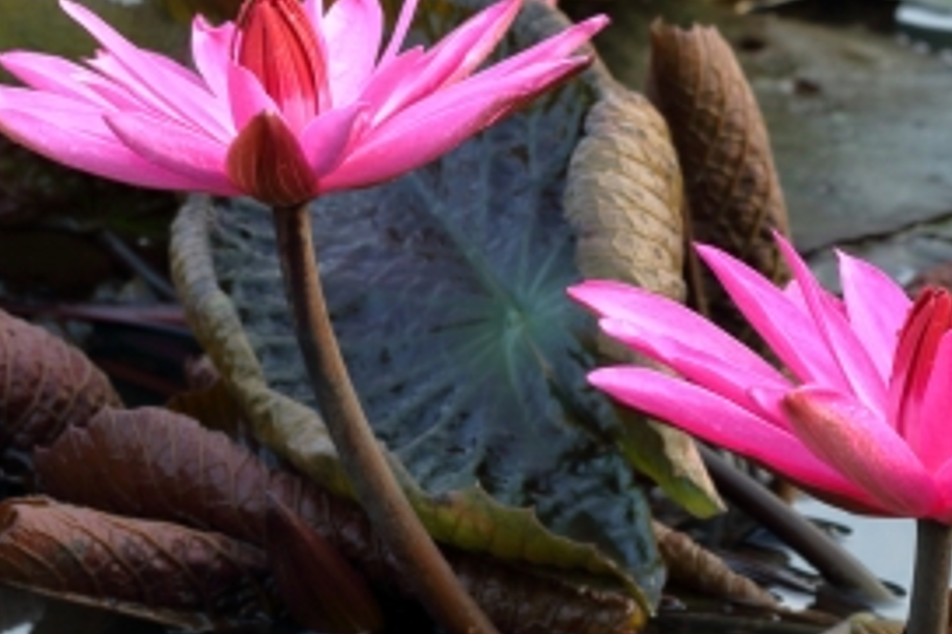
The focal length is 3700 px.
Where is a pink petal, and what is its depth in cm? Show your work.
Position in the image: (719, 425)
Edges: (593, 369), (852, 488)
Size in the image = sqrt((852 - 593)^2 + (488 - 369)^2) = 285 px
Real size: about 5.7 cm
Distance from the camera = focal length * real size / size in the image = 3700 * 5.7 / 285 = 74.0 cm
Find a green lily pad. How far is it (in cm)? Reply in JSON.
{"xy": [453, 331], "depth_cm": 95.7}
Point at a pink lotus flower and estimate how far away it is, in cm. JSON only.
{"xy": [946, 380], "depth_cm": 71.7}
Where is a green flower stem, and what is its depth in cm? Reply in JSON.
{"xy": [376, 457], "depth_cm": 85.1}
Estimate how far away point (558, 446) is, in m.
0.935
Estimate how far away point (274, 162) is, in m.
0.761
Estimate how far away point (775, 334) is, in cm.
75.4
